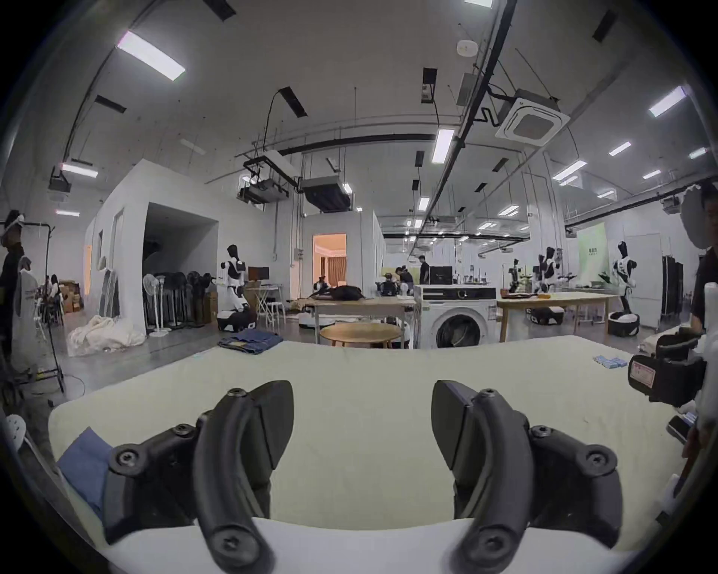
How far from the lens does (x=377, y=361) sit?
82.2cm

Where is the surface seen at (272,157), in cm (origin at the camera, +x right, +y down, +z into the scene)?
(-173.6, -261.1, 351.3)

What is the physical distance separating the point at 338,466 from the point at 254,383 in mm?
408

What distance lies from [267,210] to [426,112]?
17.938 feet

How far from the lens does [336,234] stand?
6.62 meters

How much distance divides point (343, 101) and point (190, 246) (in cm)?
527.1

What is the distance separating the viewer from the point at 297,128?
4676mm

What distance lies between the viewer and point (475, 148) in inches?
210.68

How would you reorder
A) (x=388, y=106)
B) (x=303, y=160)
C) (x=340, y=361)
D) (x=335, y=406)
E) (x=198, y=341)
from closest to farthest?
(x=335, y=406) → (x=340, y=361) → (x=198, y=341) → (x=388, y=106) → (x=303, y=160)

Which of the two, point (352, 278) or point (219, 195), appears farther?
point (352, 278)

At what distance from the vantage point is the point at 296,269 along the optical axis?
6.41 m

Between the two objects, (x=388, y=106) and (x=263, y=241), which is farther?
(x=263, y=241)

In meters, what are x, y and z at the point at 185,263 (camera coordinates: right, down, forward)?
(-4.545, -0.630, 4.348)

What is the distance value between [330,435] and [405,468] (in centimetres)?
17.1

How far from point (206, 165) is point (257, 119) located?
257.2cm

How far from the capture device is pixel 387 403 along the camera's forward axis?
50.5 cm

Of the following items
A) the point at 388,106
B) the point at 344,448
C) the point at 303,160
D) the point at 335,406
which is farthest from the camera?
the point at 303,160

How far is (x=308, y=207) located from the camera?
6892mm

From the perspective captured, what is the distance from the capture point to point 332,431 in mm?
386

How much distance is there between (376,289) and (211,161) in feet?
22.63

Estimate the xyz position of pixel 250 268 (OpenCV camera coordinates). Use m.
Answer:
(-2.767, -0.487, 4.947)

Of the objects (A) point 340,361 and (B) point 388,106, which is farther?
(B) point 388,106

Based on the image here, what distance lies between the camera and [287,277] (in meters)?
6.05
